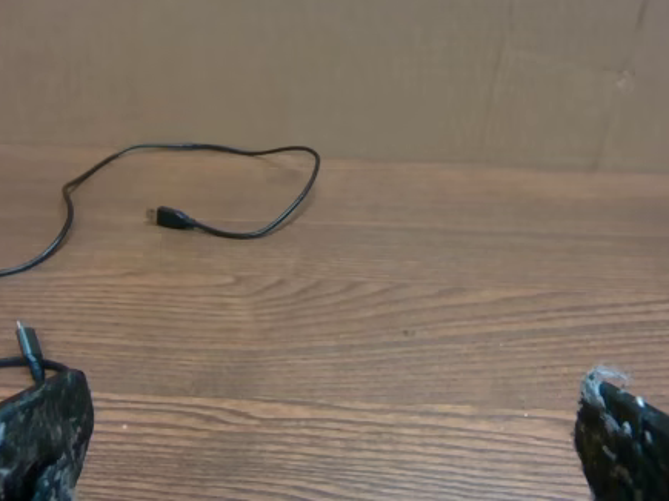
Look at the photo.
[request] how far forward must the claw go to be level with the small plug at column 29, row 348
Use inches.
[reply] 6.9 in.
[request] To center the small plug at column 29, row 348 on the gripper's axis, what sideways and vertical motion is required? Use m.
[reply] Left: 0.197 m, down: 0.136 m.
